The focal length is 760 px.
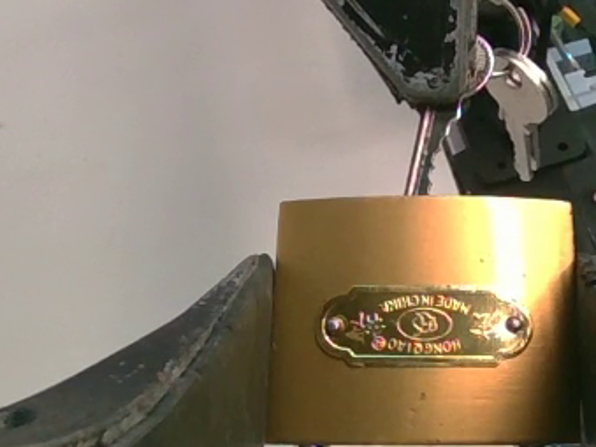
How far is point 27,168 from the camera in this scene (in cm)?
57.4

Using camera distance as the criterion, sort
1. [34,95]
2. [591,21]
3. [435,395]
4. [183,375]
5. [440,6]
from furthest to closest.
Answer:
1. [34,95]
2. [591,21]
3. [440,6]
4. [435,395]
5. [183,375]

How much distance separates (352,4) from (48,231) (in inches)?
16.56

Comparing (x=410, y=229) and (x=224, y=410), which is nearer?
(x=224, y=410)

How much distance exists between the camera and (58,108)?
0.60 metres

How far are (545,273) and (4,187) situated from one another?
1.648 ft

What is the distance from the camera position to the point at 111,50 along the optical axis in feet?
2.03

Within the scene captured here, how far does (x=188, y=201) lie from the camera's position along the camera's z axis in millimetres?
520

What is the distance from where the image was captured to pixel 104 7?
2.116ft

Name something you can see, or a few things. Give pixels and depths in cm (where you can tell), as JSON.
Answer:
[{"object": "gold padlock", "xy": [422, 321], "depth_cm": 13.3}, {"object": "spare key", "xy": [519, 102]}]

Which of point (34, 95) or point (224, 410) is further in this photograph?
point (34, 95)

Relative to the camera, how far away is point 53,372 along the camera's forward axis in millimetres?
483

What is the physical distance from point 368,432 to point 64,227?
437 millimetres

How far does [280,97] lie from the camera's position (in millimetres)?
547

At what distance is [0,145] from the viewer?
0.59 metres

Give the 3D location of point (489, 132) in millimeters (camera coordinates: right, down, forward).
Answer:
(124, -58, 473)

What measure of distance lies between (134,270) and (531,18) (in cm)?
28.9

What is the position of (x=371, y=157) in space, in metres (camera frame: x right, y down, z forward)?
(0.050, -0.044, 0.500)
